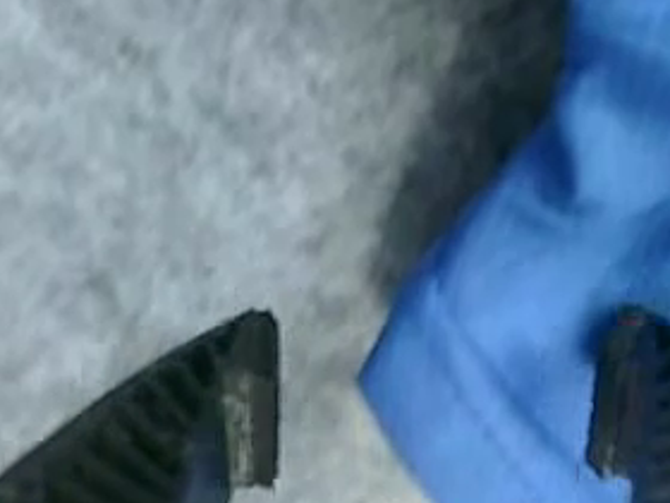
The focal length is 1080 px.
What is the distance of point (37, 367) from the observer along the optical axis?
15.0 centimetres

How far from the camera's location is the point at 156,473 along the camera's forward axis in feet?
0.329

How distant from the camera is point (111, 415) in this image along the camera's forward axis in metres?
0.106

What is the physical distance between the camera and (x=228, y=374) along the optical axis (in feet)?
0.375

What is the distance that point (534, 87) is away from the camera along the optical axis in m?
0.135
